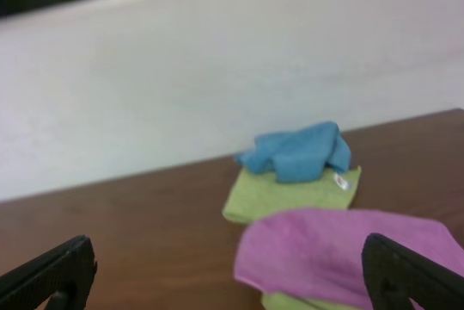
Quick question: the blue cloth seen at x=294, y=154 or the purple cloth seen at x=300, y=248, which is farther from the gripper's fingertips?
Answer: blue cloth
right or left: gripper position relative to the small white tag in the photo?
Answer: left
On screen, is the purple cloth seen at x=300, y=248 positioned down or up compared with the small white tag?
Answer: down
